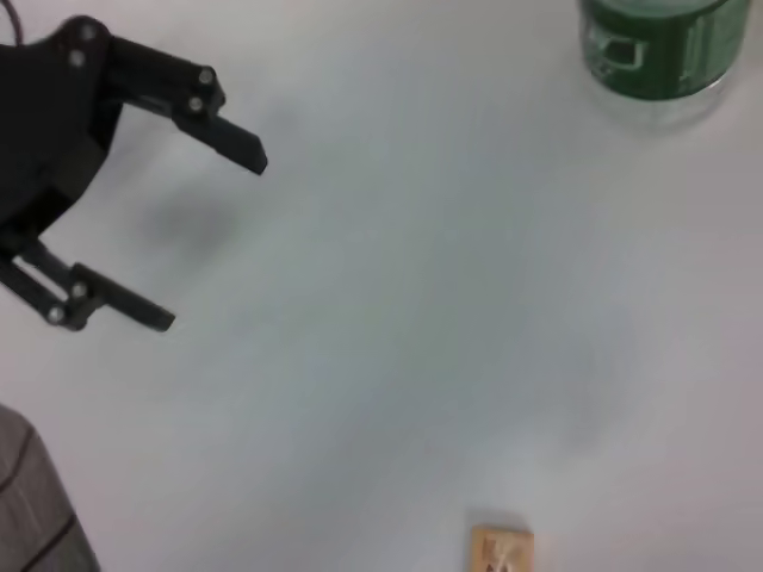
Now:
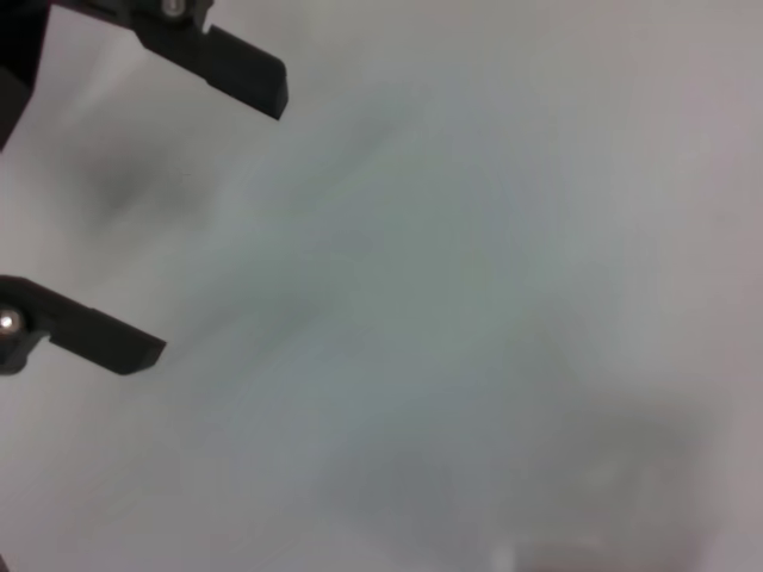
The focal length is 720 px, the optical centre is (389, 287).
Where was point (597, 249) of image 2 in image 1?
[498, 317]
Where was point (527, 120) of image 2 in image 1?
[455, 233]
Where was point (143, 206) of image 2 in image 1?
[202, 289]
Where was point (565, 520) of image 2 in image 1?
[474, 501]
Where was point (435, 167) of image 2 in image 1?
[395, 263]
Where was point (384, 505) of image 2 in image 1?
[353, 493]
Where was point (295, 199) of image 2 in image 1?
[302, 284]
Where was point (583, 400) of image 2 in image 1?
[487, 419]
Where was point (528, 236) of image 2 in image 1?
[454, 308]
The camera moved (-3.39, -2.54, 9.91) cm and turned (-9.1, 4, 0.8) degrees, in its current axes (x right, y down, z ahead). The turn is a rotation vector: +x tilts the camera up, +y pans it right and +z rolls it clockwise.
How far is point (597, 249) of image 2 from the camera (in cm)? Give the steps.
Match in image 1: (498, 317)
Lens distortion: small
Corrected for the turn = (498, 317) rotated by (9.1, -4, -0.8) degrees = (447, 201)
Parallax in x = 447 - 597 = -150 px
Pixels from centre = 447 - 389 = 58 px
Depth = (focal length * move right - pixels from centre * move ahead) / parallax = (720 * (-3.39) - 58 * 9.91) / (-150) = (-2440.8 - 574.78) / (-150) = -3015.58 / (-150) = 20.1 cm
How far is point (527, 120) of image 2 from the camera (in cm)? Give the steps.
Match in image 1: (455, 233)
Lens distortion: small
Corrected for the turn = (455, 233) rotated by (9.1, -4, -0.8) degrees = (404, 115)
Parallax in x = 404 - 527 = -123 px
Pixels from centre = 404 - 389 = 15 px
Depth = (focal length * move right - pixels from centre * move ahead) / parallax = (720 * (-3.39) - 15 * 9.91) / (-123) = (-2440.8 - 148.65) / (-123) = -2589.45 / (-123) = 21.1 cm
